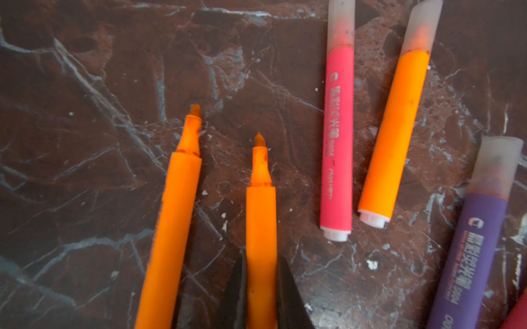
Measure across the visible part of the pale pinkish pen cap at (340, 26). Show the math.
True size ≈ 1.5 cm
Edge pixels: (328, 26), (354, 27)
Apparent size = sqrt((354 - 328)^2 + (27 - 26)^2) = 26 px
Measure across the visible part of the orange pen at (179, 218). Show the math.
True size ≈ 1.4 cm
Edge pixels: (159, 215), (190, 221)
Apparent size = sqrt((190 - 159)^2 + (221 - 215)^2) = 32 px
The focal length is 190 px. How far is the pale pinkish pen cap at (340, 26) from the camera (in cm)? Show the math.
Depth = focal length * true size / apparent size = 190 * 1.5 / 26 = 11.0 cm
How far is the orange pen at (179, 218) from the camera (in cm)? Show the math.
Depth = focal length * true size / apparent size = 190 * 1.4 / 32 = 8.3 cm
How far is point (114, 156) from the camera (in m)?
0.100
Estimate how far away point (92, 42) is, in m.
0.106
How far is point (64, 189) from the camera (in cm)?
9.6
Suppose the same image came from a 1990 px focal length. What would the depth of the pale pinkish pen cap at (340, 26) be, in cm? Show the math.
Depth = focal length * true size / apparent size = 1990 * 1.5 / 26 = 114.8 cm
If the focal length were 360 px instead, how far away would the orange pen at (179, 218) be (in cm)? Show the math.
Depth = focal length * true size / apparent size = 360 * 1.4 / 32 = 15.7 cm
